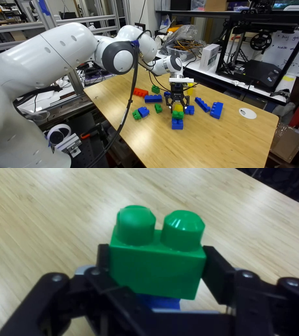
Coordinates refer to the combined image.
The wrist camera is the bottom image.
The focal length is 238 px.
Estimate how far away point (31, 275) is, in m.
0.24
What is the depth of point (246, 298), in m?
0.10
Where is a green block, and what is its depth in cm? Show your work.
Location: (155, 270)
Edges: (109, 246), (205, 257)
Apparent span = sqrt((205 - 109)^2 + (257 - 246)^2) = 97 px
Real span: about 6.0 cm
Distance from the camera = focal length * real span / apparent span = 238 * 6.0 / 97 = 14.7 cm
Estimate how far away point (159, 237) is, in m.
0.16
